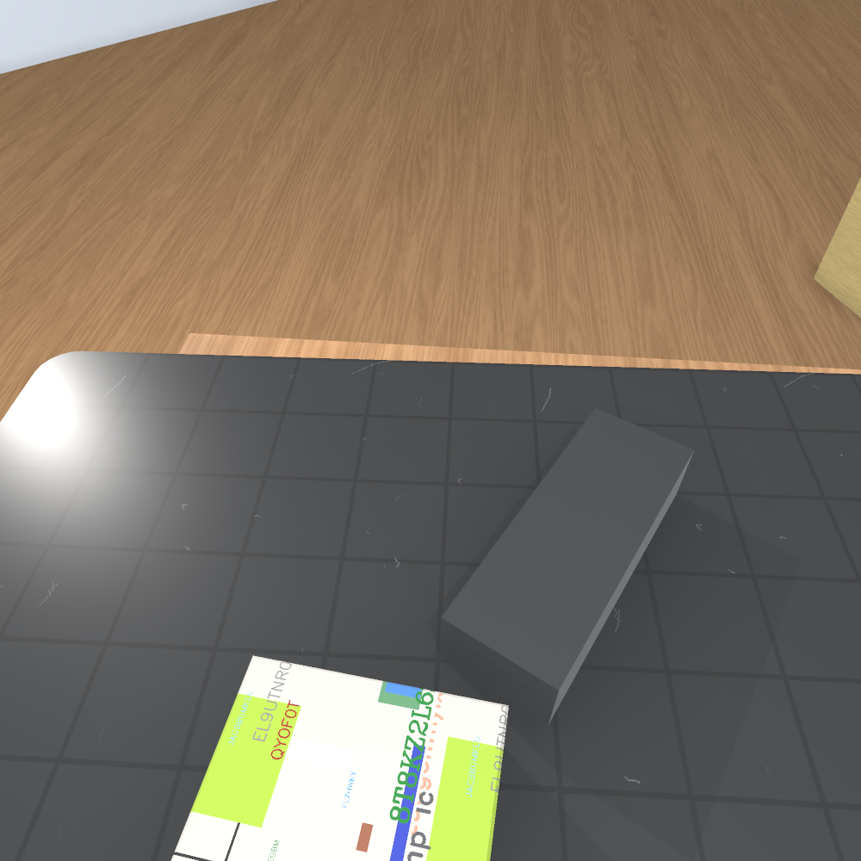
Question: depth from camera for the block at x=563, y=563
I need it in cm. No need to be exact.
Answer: 21

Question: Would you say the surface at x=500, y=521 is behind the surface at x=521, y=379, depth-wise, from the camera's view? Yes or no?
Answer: No

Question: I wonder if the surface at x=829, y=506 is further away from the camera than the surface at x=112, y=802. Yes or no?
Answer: Yes

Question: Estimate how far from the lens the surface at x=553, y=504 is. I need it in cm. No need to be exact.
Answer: 22

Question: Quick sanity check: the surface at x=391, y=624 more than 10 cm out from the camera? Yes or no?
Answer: Yes

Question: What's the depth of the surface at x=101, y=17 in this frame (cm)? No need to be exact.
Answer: 272

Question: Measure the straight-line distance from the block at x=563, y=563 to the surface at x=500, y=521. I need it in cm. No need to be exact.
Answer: 4

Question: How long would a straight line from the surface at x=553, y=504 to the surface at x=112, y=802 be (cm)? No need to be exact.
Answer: 15

